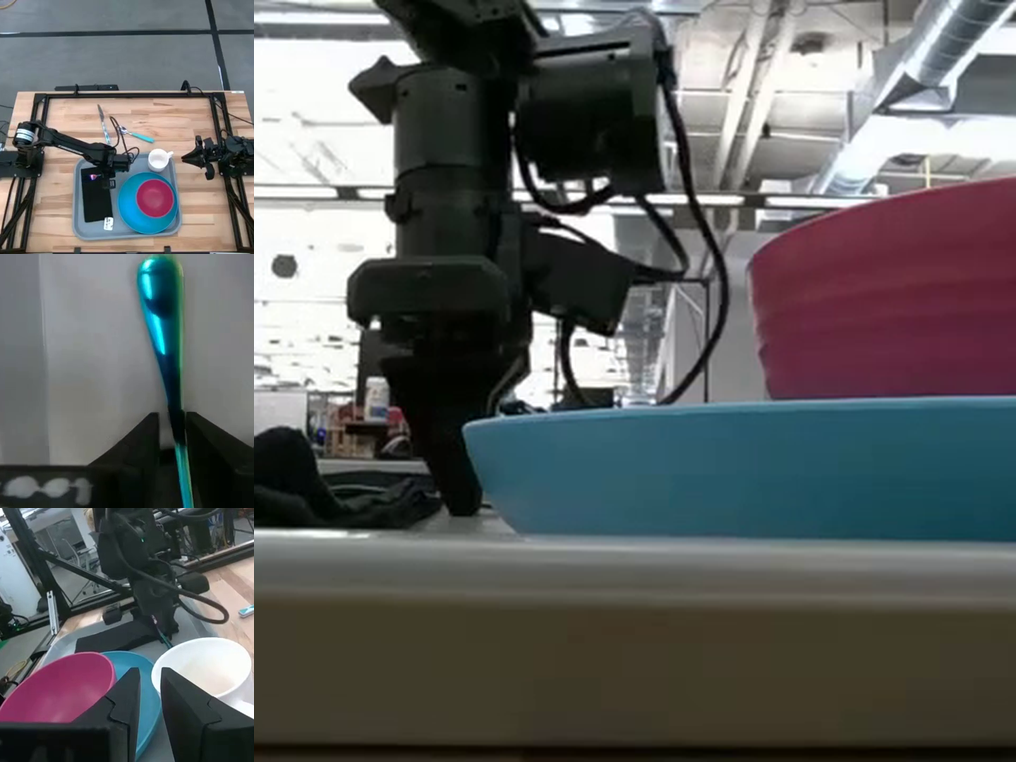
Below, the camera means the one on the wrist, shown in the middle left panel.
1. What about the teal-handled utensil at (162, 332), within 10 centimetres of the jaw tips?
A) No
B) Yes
B
